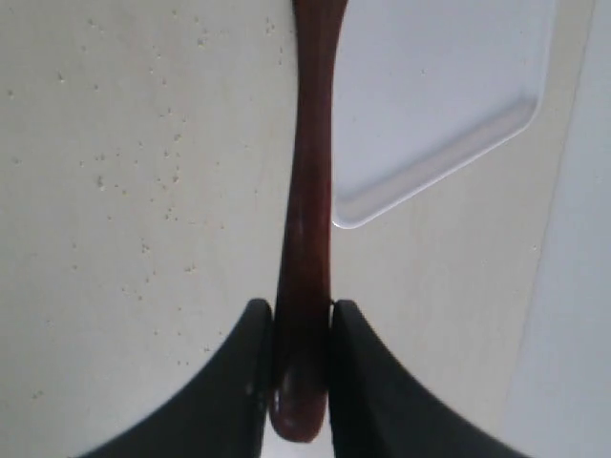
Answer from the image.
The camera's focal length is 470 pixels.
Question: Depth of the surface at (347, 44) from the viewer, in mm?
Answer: 305

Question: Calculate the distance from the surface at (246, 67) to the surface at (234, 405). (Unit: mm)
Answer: 230

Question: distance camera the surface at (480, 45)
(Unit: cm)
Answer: 38.4

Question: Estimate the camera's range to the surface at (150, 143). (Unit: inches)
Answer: 10.1

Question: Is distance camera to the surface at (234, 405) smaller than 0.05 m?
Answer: No

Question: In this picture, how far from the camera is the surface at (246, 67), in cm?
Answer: 27.2

